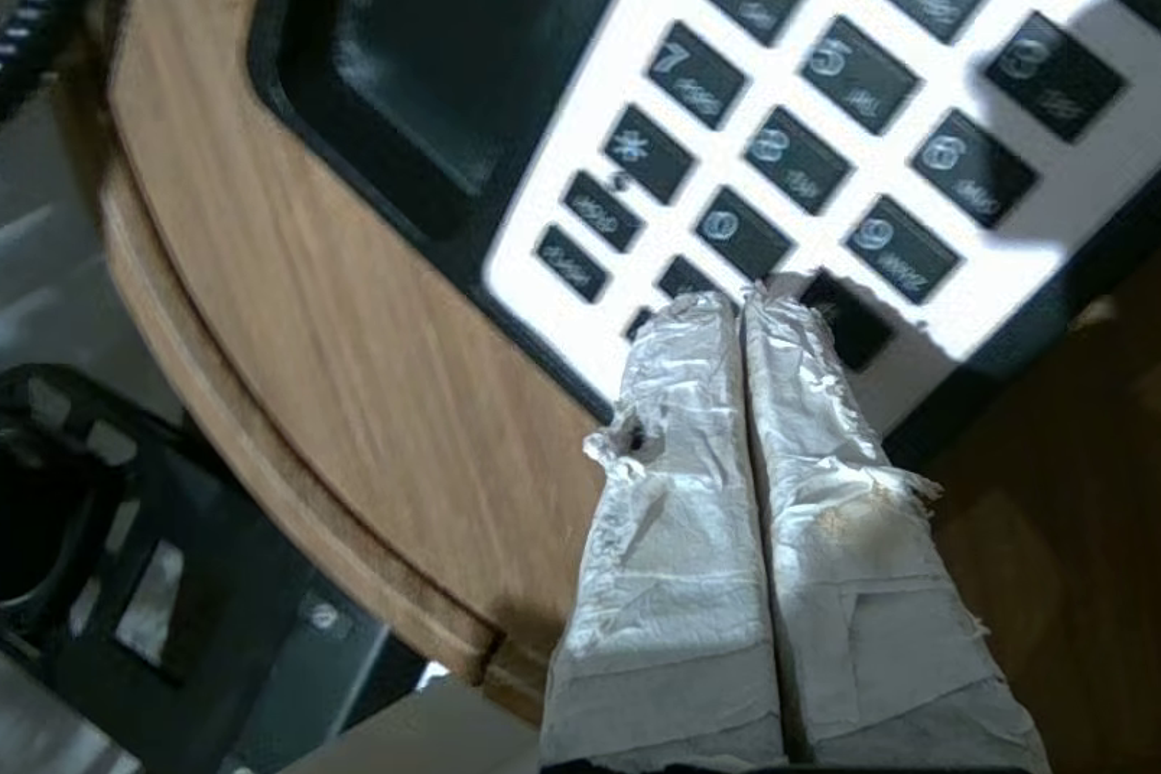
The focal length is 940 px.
In real life, the keypad @ (859,77) is about 1.4 cm long.
The estimated depth of the keypad @ (859,77) from the camera is 12.3 cm.
